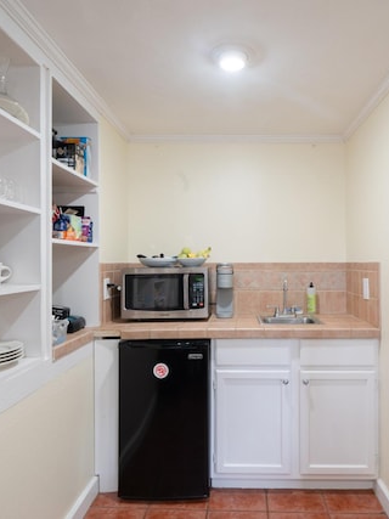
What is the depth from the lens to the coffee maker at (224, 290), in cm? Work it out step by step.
Edge pixels: (224, 263), (224, 318)
Physical span parallel to the image plane ~ 38.2 cm
Span in pixels = 318 - 263 = 55 px
Focal length ~ 340 px
Depth = focal length * physical span / span in pixels = 340 * 38.2 / 55 = 236.1 cm
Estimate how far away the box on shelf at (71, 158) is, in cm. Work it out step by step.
Edge pixels: (85, 136), (85, 176)
Physical span parallel to the image plane ~ 21.6 cm
Span in pixels = 176 - 136 = 40 px
Depth = focal length * physical span / span in pixels = 340 * 21.6 / 40 = 183.6 cm
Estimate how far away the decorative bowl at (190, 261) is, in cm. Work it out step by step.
Edge pixels: (177, 260), (206, 260)
Physical span parallel to the image plane ~ 19.4 cm
Span in pixels = 206 - 177 = 29 px
Depth = focal length * physical span / span in pixels = 340 * 19.4 / 29 = 227.4 cm
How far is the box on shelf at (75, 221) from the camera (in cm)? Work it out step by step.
Edge pixels: (52, 223), (93, 223)
Physical span parallel to the image plane ~ 21.9 cm
Span in pixels = 93 - 52 = 41 px
Depth = focal length * physical span / span in pixels = 340 * 21.9 / 41 = 181.6 cm
